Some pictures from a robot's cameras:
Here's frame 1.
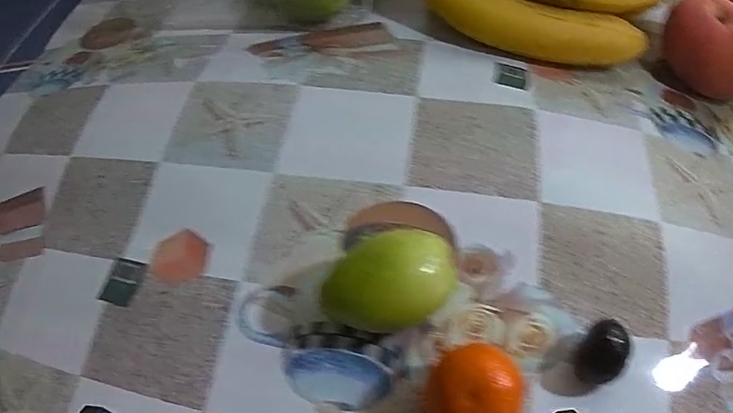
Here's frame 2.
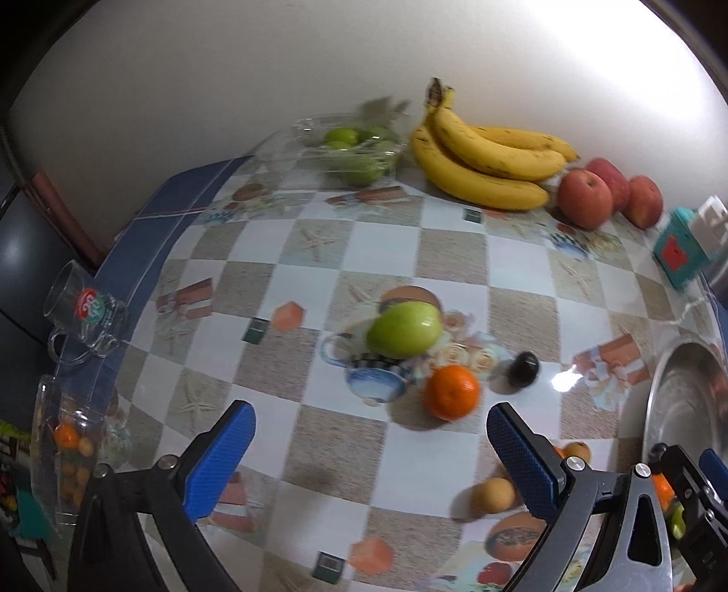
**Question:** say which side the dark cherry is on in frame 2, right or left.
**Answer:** right

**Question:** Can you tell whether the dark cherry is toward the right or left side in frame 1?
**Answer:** right

